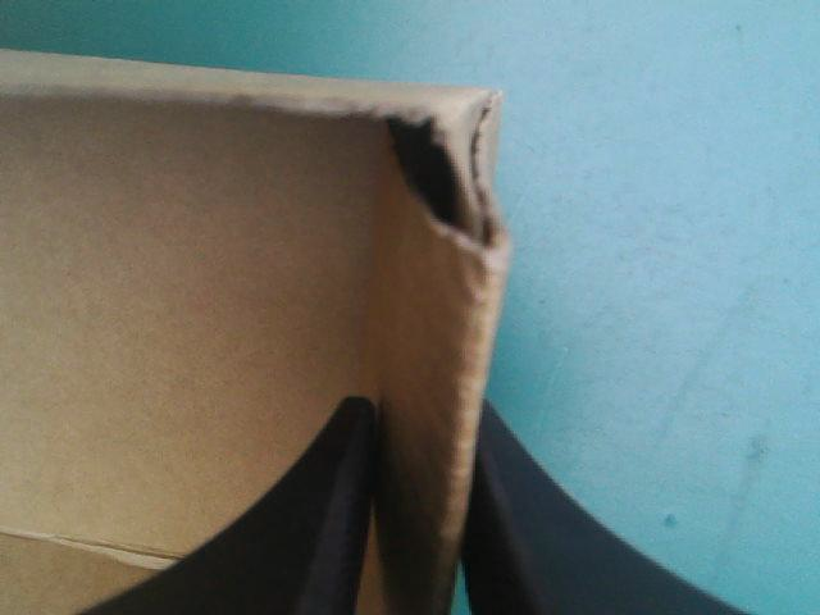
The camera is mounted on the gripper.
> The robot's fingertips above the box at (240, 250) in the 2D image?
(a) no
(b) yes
a
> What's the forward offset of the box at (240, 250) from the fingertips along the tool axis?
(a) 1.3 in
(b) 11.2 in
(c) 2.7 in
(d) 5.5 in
c
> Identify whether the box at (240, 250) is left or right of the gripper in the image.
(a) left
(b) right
a
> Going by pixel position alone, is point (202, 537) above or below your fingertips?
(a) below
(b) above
a
